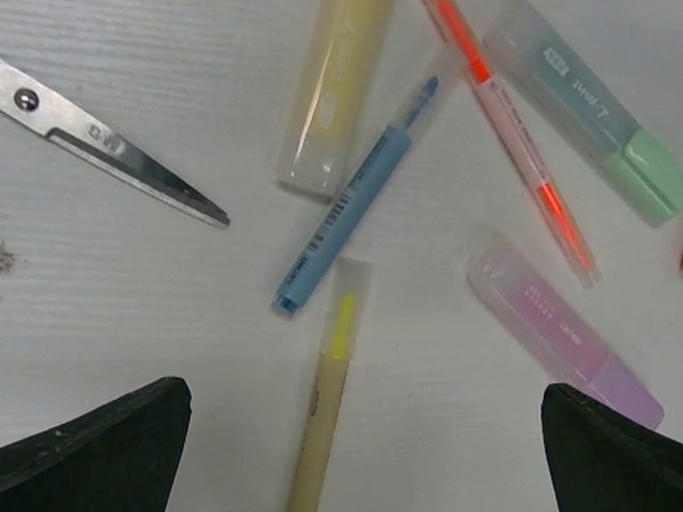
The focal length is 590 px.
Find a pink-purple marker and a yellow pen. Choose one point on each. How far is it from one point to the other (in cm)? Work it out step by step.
Pink-purple marker: pixel (565, 331), depth ≈ 24.6 cm
Yellow pen: pixel (318, 428), depth ≈ 22.8 cm
Gap across the image ≈ 10.9 cm
Depth gap = 24.6 - 22.8 = 1.8 cm
Distance = √(gap across the image² + depth gap²) = √(10.9² + 1.8²) = 11.0 cm
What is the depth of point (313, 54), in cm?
20.4
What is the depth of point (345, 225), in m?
0.217
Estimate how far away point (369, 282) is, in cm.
22.9
